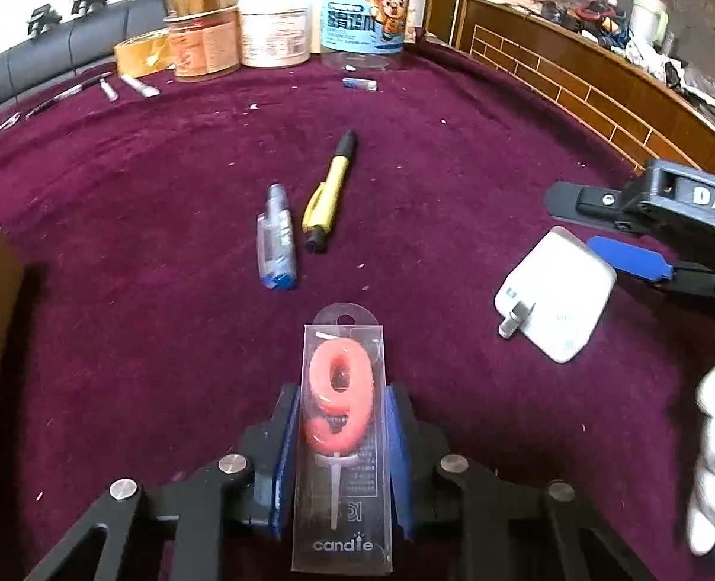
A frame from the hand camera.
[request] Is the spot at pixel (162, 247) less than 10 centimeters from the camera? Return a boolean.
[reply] False
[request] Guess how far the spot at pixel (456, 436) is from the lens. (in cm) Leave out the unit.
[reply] 12.6
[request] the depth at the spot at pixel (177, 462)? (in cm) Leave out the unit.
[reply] 10.8
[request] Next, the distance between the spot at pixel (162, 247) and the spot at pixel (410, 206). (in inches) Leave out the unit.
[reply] 5.5
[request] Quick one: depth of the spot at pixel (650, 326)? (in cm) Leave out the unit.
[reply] 17.1
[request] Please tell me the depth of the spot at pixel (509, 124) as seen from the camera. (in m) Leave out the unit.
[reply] 0.304
